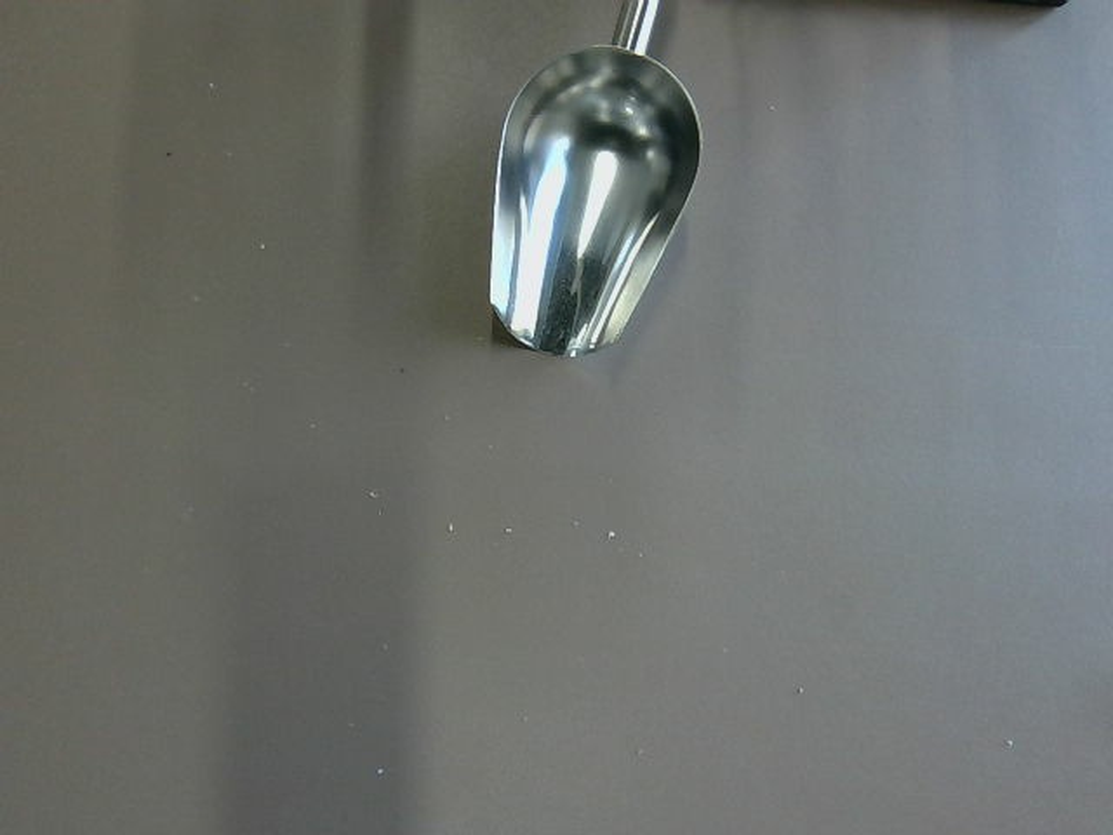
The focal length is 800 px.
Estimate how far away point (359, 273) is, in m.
0.413
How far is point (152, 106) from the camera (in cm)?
41.9
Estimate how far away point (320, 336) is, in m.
0.409
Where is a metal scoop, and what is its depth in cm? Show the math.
Position in the image: (600, 134)
Edge pixels: (499, 164), (688, 187)
Size in pixels = sqrt((688 - 499)^2 + (187 - 164)^2) = 190 px
Real size: about 9.3 cm
Depth = focal length * real size / size in pixels = 800 * 9.3 / 190 = 39.2 cm
